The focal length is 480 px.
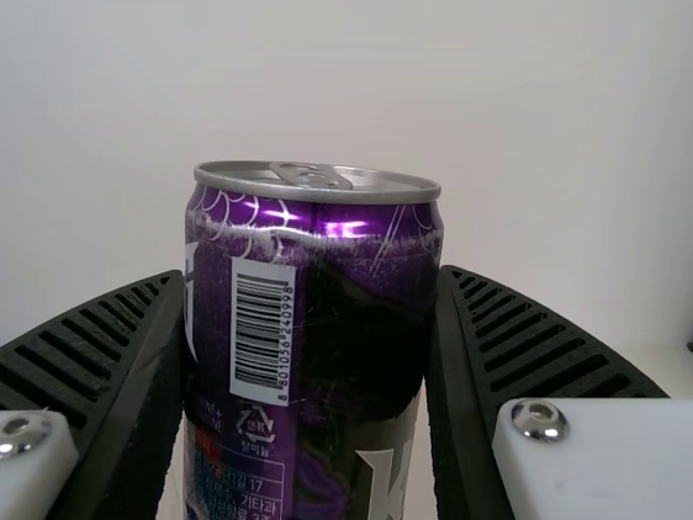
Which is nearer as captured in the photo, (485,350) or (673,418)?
(673,418)

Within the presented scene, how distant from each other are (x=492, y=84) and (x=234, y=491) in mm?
251

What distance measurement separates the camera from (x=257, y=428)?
3.72 inches

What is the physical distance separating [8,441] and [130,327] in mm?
38

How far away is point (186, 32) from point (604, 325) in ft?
1.147

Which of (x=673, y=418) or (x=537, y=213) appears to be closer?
(x=673, y=418)

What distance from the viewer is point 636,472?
0.195 feet

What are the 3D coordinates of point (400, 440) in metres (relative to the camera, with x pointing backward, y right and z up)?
(-0.108, 0.012, -0.040)

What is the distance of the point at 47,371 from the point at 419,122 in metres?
0.237

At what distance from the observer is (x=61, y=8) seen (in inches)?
9.17

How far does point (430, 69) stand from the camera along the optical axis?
264mm

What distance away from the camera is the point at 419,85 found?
26.8cm

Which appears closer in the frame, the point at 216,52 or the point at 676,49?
the point at 216,52

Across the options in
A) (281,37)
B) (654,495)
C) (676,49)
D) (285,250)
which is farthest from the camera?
(676,49)

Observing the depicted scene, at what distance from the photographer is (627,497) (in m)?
0.057

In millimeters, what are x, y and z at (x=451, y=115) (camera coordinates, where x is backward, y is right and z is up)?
(-278, 62, 85)

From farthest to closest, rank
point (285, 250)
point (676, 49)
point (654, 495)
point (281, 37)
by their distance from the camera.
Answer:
point (676, 49)
point (281, 37)
point (285, 250)
point (654, 495)

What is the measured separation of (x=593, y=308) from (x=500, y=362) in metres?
0.311

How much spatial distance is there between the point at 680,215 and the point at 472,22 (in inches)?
7.91

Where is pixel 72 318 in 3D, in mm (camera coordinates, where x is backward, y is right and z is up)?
(-96, -55, -12)

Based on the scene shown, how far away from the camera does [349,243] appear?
86 mm

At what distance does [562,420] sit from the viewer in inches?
2.61

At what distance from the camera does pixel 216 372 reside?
0.314ft
